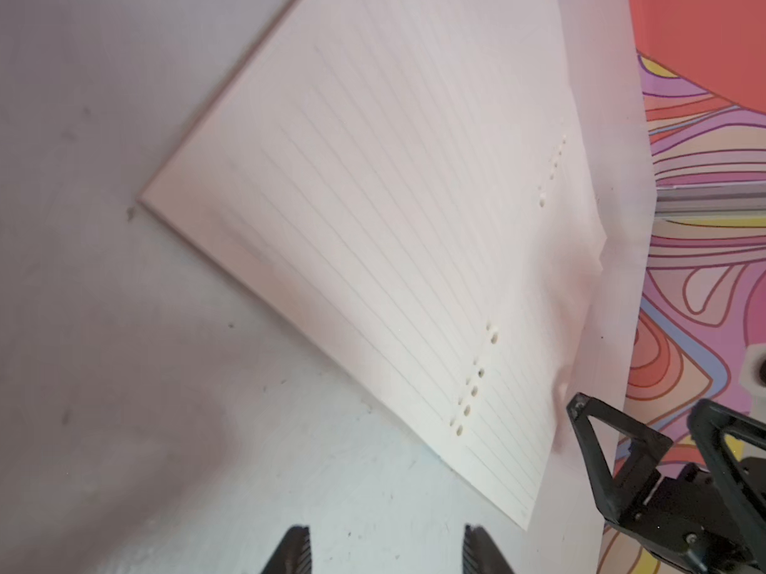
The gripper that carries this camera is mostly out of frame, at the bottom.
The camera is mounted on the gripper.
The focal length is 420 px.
Prompt: How far does the TCP still need to travel forward to reach the level of the notebook at [374, 177]? Round it.
Response: Roughly 8 centimetres

Prompt: lateral/vertical alignment correction for the notebook at [374, 177]
Round it.
Response: 0 centimetres to the left, then 6 centimetres up

